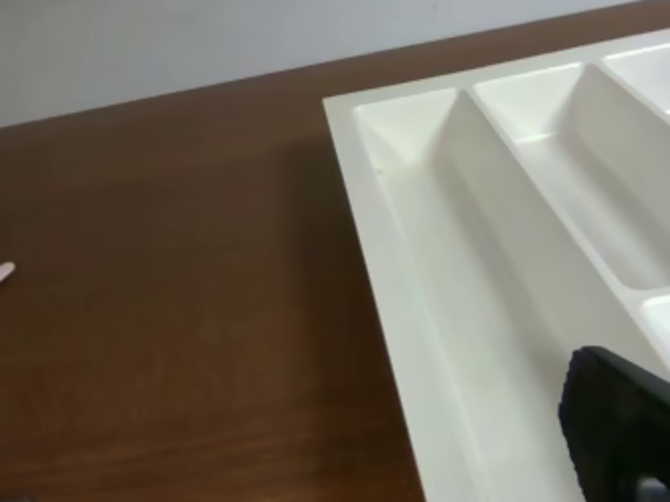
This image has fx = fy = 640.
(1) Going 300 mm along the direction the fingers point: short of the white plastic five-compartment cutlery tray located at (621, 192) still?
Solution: No
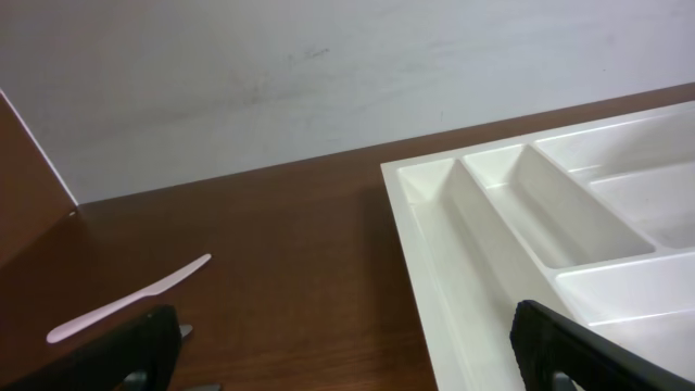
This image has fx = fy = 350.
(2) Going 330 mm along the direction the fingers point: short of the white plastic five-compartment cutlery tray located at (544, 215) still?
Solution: No
